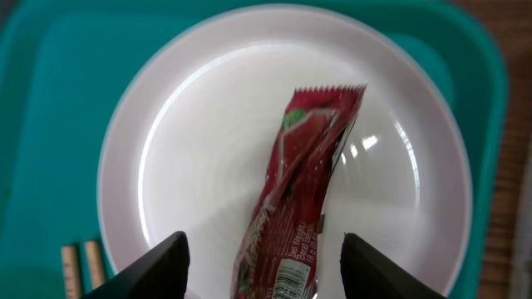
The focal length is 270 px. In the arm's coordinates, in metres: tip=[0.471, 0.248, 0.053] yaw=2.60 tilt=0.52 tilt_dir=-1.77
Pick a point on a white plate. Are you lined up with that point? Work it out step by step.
White plate: pixel (184, 167)
Where the gripper would land: (281, 218)
Gap right in the picture ≈ -0.057 m
Gap up in the picture ≈ 0.027 m
Picture right, in the arm's axes = (cos(yaw), sin(yaw)) = (cos(2.60), sin(2.60)) = (-0.857, 0.516)
Picture up, in the arm's axes = (-sin(yaw), cos(yaw)) = (-0.516, -0.857)
Move = gap right × picture right + gap up × picture up = -0.057 × (-0.857, 0.516) + 0.027 × (-0.516, -0.857) = (0.035, -0.053) m
New position = tip + move = (0.471, 0.248) + (0.035, -0.053) = (0.506, 0.195) m
Distance to move = √(0.035² + (-0.053)²) = 0.064 m
Lined up (within 0.02 m)? 0.064 ≥ 0.02, so no
